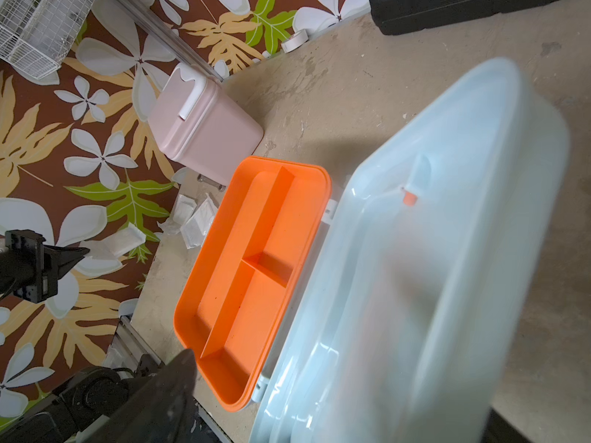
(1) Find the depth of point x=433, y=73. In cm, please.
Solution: 33.6
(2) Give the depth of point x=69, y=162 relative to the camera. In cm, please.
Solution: 60.5
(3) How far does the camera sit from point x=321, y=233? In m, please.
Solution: 0.221
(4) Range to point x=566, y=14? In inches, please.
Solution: 10.2
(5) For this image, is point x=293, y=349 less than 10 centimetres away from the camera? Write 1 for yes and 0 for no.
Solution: 0
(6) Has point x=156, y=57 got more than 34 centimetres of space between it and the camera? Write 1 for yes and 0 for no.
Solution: 1
